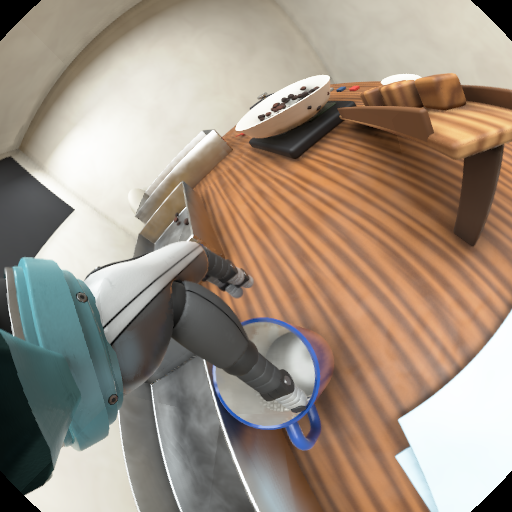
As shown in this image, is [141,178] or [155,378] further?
[141,178]

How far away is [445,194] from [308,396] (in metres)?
0.312

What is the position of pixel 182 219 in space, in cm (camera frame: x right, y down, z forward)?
(-26.2, -13.0, 67.6)

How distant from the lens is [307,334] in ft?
0.472

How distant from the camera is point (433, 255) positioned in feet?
0.553

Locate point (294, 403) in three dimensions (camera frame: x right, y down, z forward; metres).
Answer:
(0.024, 0.093, 0.102)

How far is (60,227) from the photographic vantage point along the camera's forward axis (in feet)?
3.706

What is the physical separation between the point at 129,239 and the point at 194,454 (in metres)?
2.297

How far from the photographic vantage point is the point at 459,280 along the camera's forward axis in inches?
5.35

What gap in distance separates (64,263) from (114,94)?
161.8 cm

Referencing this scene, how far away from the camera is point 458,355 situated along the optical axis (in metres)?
0.105

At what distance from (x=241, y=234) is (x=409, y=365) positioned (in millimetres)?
365

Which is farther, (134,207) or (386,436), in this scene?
(134,207)

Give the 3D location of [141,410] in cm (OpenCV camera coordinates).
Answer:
(-22.6, 30.5, 26.8)

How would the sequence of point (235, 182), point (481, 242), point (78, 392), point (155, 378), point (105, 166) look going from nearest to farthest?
point (78, 392), point (481, 242), point (155, 378), point (235, 182), point (105, 166)

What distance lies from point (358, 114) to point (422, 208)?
16.4cm

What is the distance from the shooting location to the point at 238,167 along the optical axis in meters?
0.632

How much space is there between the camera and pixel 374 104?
20.9cm

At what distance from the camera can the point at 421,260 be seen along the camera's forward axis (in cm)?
17.7

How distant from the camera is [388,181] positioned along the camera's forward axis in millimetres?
254

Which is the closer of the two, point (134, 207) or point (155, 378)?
point (155, 378)

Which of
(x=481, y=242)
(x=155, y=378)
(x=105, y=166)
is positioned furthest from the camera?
(x=105, y=166)

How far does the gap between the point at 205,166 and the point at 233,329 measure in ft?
2.762
